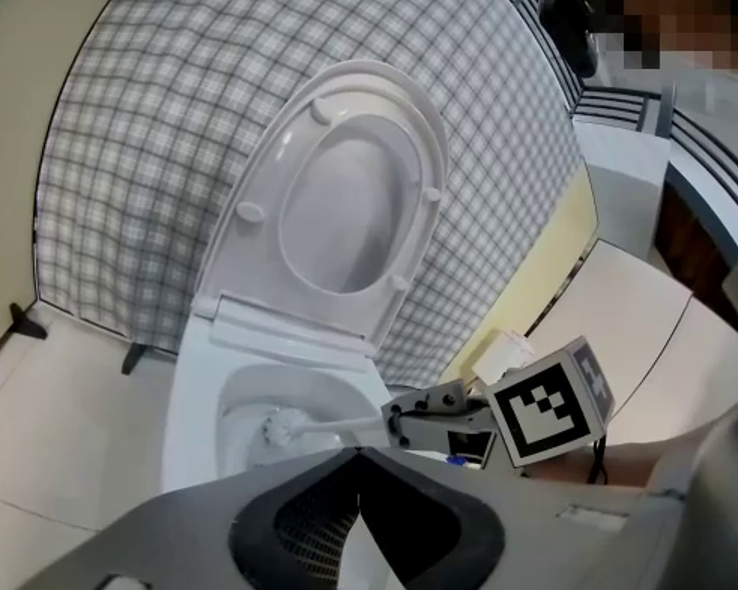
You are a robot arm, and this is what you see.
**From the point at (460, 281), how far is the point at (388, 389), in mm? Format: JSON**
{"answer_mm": 690}

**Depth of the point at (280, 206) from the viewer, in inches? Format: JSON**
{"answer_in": 12.1}

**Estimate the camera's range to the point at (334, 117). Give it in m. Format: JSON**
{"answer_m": 0.303}

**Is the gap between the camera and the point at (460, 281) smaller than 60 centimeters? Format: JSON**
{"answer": false}

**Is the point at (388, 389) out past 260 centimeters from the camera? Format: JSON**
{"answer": false}

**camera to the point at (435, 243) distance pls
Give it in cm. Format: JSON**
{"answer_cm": 82.0}

